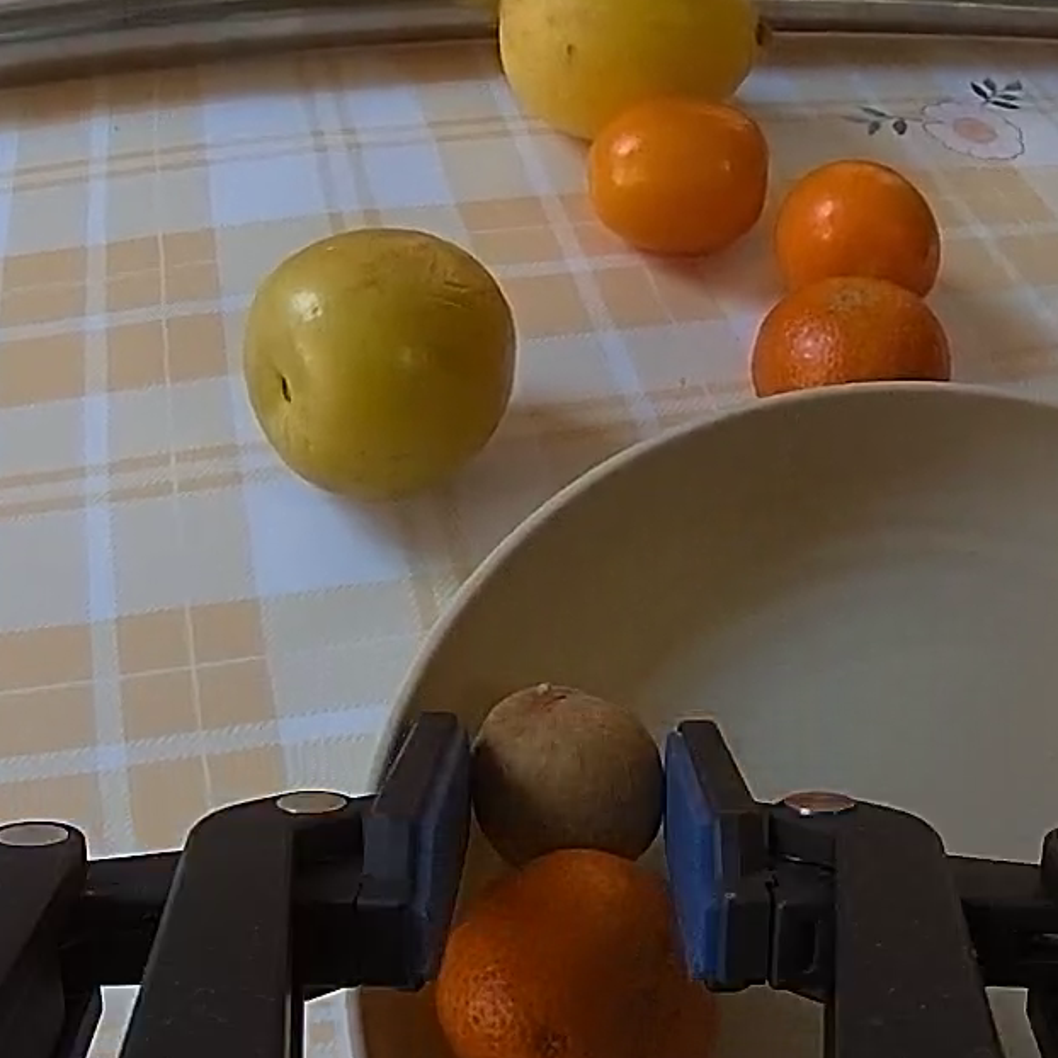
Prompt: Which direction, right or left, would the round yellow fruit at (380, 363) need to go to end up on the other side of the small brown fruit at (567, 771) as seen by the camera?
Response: right

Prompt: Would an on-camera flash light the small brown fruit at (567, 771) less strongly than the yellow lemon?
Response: no

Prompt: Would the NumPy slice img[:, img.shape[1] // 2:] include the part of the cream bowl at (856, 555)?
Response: yes

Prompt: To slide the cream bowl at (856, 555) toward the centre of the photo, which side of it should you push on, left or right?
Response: right

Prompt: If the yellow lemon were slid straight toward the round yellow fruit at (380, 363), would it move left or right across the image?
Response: left

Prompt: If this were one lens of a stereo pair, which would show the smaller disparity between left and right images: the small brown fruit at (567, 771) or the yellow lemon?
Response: the yellow lemon

